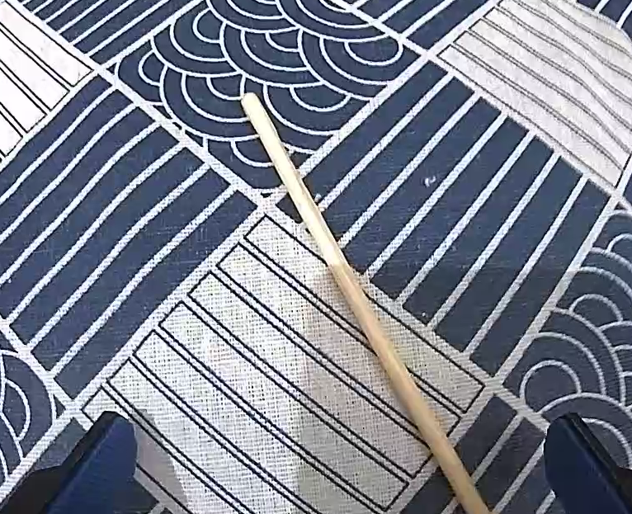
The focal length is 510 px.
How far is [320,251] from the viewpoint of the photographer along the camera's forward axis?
0.137 metres

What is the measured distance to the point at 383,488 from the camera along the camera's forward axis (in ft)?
0.391

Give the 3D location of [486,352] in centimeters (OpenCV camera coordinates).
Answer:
(4.6, 2.6, 13.1)

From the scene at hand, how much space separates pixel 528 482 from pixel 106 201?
0.470 feet

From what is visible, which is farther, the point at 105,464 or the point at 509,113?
the point at 509,113

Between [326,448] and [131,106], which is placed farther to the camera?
[131,106]

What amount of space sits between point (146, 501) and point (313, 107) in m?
0.122

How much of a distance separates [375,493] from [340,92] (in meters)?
0.117

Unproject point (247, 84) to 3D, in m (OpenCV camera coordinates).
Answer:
(-0.022, -0.054, 0.153)

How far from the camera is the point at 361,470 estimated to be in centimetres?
12.0

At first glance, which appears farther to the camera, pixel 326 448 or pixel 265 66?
pixel 265 66

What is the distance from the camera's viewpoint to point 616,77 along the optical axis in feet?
0.540

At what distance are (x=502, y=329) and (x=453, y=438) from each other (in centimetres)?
3.3

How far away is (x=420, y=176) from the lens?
0.145 m

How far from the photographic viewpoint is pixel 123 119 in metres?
0.147

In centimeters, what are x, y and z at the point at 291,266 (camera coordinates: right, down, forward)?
(-0.7, 0.3, 13.6)

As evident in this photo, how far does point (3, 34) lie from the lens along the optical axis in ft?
0.519

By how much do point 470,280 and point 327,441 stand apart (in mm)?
59

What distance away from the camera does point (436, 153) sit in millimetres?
148

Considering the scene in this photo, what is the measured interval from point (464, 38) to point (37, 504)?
18.2cm

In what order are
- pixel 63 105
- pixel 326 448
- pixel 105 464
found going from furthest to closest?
pixel 63 105, pixel 326 448, pixel 105 464

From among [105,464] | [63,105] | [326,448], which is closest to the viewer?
[105,464]

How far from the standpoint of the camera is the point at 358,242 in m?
0.138
